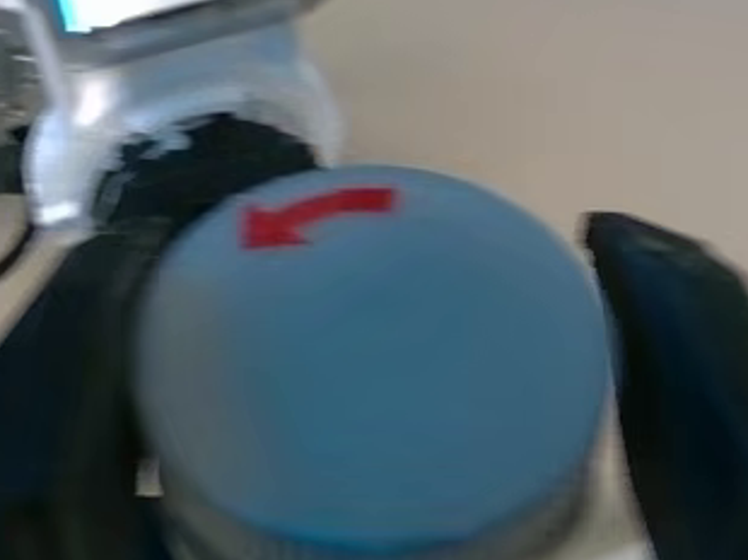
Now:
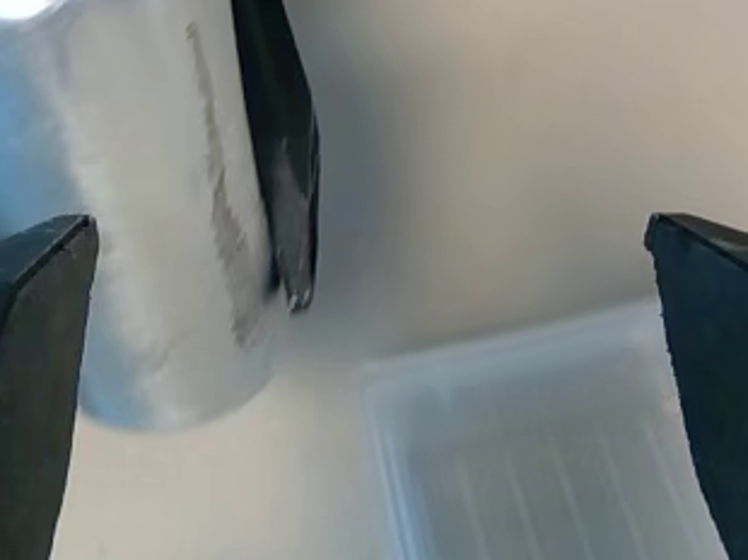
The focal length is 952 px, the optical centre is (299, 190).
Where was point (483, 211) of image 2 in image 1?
hidden
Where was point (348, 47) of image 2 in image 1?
hidden
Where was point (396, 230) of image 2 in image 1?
hidden
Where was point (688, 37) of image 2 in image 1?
hidden
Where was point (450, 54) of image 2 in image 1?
hidden
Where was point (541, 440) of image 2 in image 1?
out of view
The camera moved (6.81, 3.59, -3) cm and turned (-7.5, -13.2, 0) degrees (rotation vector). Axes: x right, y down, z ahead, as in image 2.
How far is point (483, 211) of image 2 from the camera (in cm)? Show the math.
In image 1: hidden, so can't triangulate
Estimated depth ≈ 31.3 cm
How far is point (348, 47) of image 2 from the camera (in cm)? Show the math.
In image 1: hidden, so can't triangulate
Estimated depth ≈ 37.5 cm
